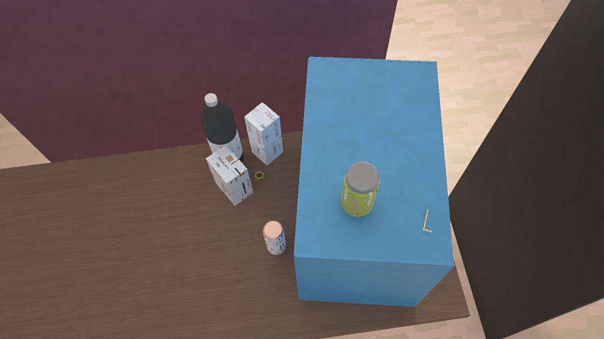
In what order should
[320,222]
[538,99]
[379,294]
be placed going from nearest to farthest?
[320,222] < [379,294] < [538,99]

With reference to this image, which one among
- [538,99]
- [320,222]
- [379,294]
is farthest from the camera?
[538,99]

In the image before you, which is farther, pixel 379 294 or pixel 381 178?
pixel 379 294

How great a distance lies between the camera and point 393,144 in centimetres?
102.9

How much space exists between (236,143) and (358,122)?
42.2 cm

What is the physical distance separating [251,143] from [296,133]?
16.2 cm

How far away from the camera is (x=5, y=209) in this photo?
1.39 metres

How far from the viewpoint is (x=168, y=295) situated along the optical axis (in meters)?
1.27

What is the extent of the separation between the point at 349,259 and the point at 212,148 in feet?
1.97

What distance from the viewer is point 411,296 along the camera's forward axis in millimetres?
1143

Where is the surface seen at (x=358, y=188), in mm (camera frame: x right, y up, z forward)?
(102, -34, 847)

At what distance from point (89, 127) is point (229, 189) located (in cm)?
95.9

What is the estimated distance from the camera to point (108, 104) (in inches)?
71.67

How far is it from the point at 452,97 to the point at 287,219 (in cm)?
153.7

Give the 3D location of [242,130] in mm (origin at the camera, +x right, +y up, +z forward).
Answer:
(-265, 173, 2107)

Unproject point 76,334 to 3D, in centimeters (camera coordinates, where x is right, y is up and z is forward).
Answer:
(-58.6, -42.9, 122.6)

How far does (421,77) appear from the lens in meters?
1.11

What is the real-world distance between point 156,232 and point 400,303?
0.70m

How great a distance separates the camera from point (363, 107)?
3.530 ft

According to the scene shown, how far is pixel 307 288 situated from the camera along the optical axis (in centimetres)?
114.0

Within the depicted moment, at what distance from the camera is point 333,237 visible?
3.063 ft
